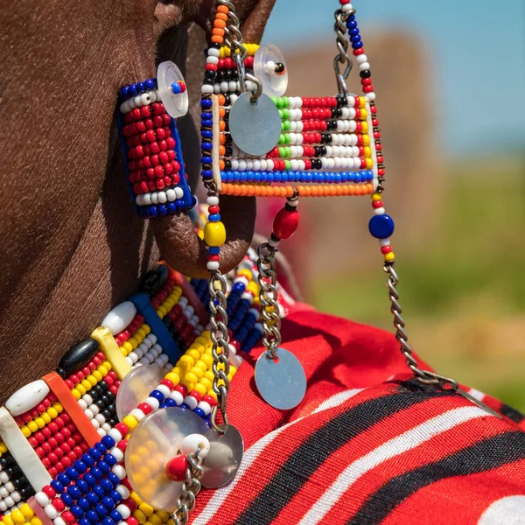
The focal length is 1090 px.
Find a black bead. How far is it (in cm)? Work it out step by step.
Position in the image: (79, 356)
Edges: (60, 374), (96, 341)
Size in the image = sqrt((96 - 60)**2 + (374 - 341)**2) = 49 px
Actual size ~ 1.6 cm
Depth = focal length * actual size / size in the image = 1090 * 1.6 / 49 = 35.6 cm
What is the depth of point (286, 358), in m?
0.39
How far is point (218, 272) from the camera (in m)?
0.36
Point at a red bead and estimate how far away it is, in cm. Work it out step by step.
Position in the image: (285, 223)
Edges: (278, 237), (293, 210)
Size in the image = sqrt((293 - 278)**2 + (237 - 210)**2) = 31 px
Actual size ~ 1.1 cm
Depth = focal length * actual size / size in the image = 1090 * 1.1 / 31 = 38.7 cm
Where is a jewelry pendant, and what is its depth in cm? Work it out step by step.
Position in the image: (281, 379)
Edges: (269, 352), (290, 408)
Size in the image = sqrt((290 - 269)**2 + (408 - 352)**2) = 60 px
Actual size ~ 2.1 cm
Depth = focal length * actual size / size in the image = 1090 * 2.1 / 60 = 38.1 cm
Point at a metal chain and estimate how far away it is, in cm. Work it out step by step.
Position in the image: (219, 349)
Edges: (217, 270), (220, 433)
Size in the image = sqrt((220 - 217)**2 + (433 - 270)**2) = 163 px
Actual size ~ 5.4 cm
Depth = focal length * actual size / size in the image = 1090 * 5.4 / 163 = 36.1 cm
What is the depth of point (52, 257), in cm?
34.6
